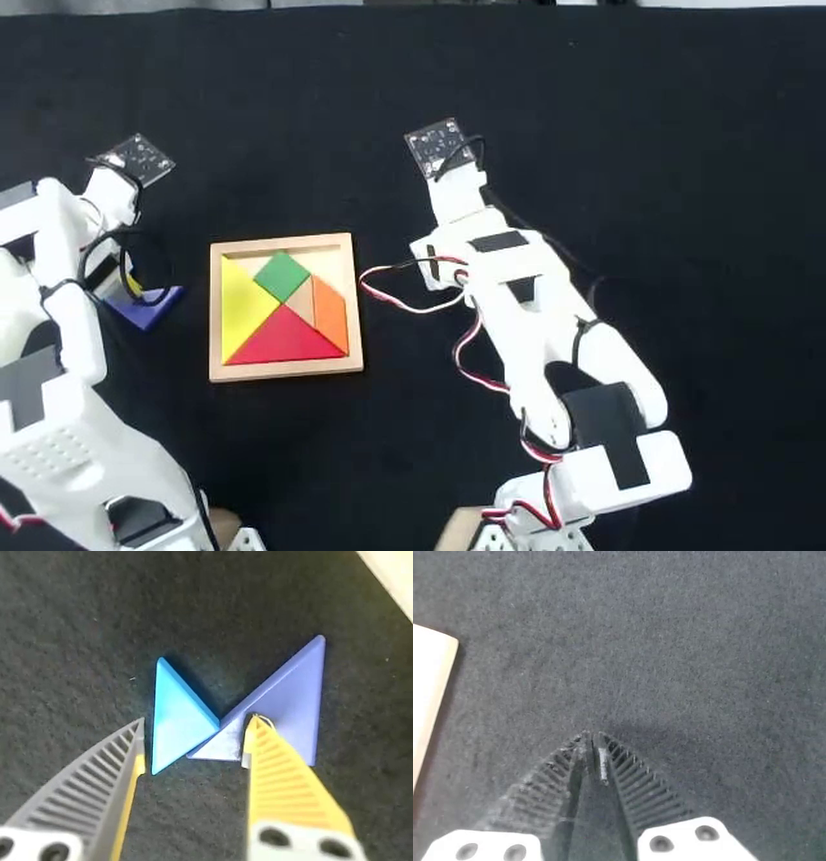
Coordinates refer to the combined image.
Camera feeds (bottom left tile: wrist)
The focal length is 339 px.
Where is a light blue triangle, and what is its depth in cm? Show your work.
Pixel: (177, 715)
Opposite edges: (153, 716), (217, 718)
Size in the image = sqrt((217 - 153)^2 + (718 - 716)^2) = 64 px
Physical size: about 2.3 cm
Depth = focal length * physical size / size in the image = 339 * 2.3 / 64 = 12.2 cm
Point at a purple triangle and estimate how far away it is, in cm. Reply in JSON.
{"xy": [293, 699], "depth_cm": 11.4}
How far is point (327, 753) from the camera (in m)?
0.121
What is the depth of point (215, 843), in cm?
14.2
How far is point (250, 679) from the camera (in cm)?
11.7
